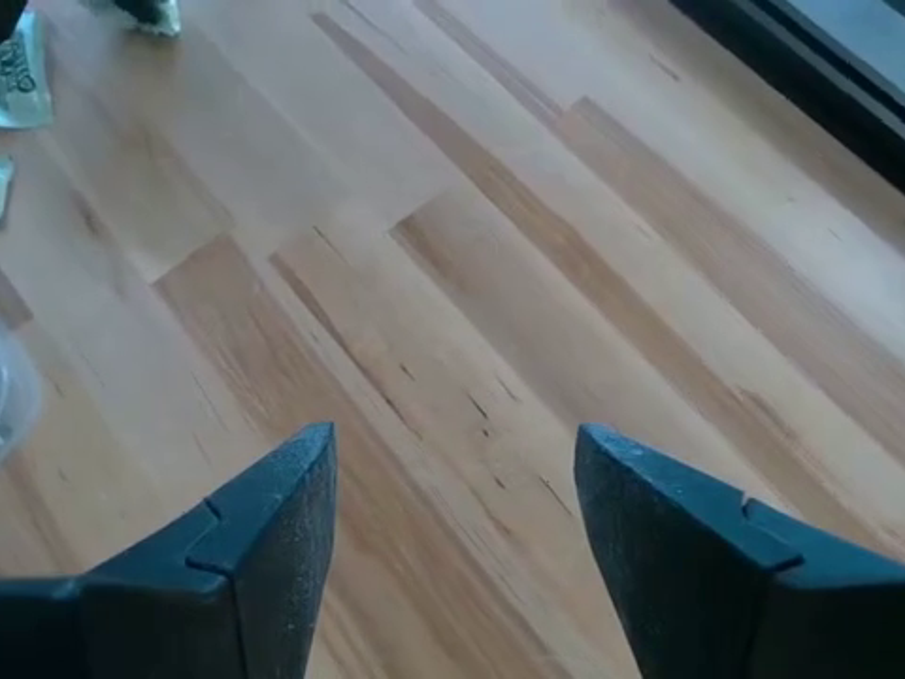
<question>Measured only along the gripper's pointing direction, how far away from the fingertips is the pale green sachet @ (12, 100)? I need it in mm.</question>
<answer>197</answer>
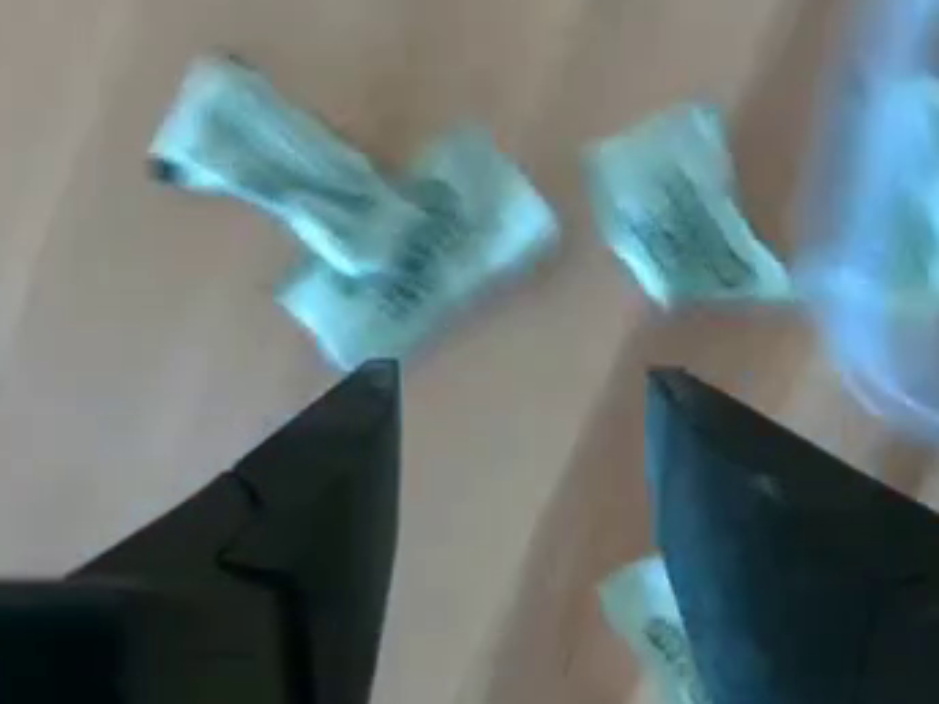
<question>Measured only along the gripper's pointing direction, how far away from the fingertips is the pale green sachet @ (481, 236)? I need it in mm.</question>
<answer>97</answer>
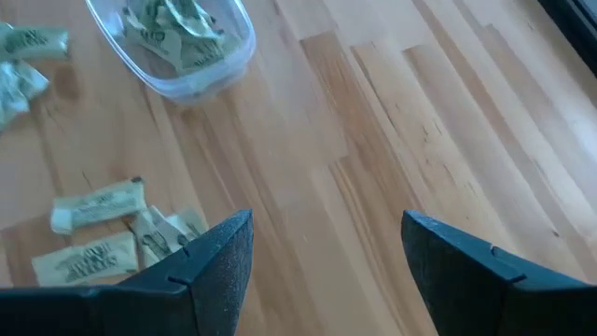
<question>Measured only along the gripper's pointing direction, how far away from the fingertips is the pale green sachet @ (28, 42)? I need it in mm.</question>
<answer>170</answer>
